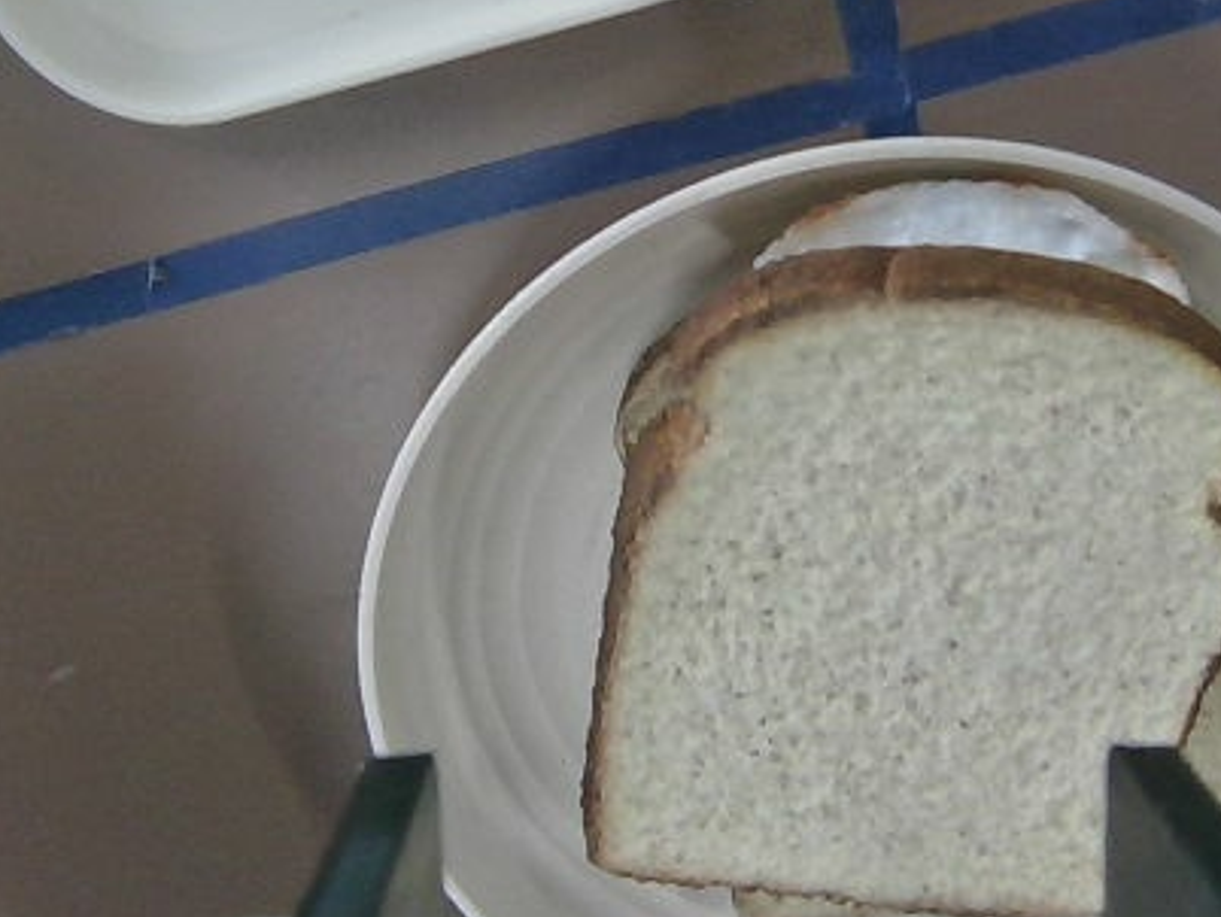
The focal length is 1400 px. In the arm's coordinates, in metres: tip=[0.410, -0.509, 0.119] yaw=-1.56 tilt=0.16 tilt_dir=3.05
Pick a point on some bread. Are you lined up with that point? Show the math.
Bread: pixel (930, 563)
Spot straight below the gripper: (744, 539)
Offset right in the picture ~ 0.031 m
Offset up in the picture ~ -0.004 m
Picture right, in the arm's axes = (cos(yaw), sin(yaw)) = (cos(-1.56), sin(-1.56)) = (0.011, -1.000)
Picture up, in the arm's axes = (-sin(yaw), cos(yaw)) = (1.000, 0.011)
Move = offset right * picture right + offset up * picture up = 0.031 * (0.011, -1.000) + (-0.004) * (1.000, 0.011) = (-0.004, -0.031) m
Target = tip + move = (0.410, -0.509) + (-0.004, -0.031) = (0.406, -0.540) m
Length of the move = sqrt((-0.004)**2 + (-0.031)**2) = 0.031 m
Lined up (within 0.02 m)? 0.031 >= 0.02, so no
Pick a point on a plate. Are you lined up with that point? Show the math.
Plate: pixel (484, 584)
Spot straight below the gripper: (744, 539)
Offset right in the picture ~ -0.048 m
Offset up in the picture ~ -0.023 m
Picture right, in the arm's axes = (cos(yaw), sin(yaw)) = (cos(-1.56), sin(-1.56)) = (0.011, -1.000)
Picture up, in the arm's axes = (-sin(yaw), cos(yaw)) = (1.000, 0.011)
Move = offset right * picture right + offset up * picture up = -0.048 * (0.011, -1.000) + (-0.023) * (1.000, 0.011) = (-0.024, 0.048) m
Target = tip + move = (0.410, -0.509) + (-0.024, 0.048) = (0.386, -0.461) m
Length of the move = sqrt((-0.024)**2 + 0.048**2) = 0.054 m
Lined up (within 0.02 m)? 0.054 >= 0.02, so no
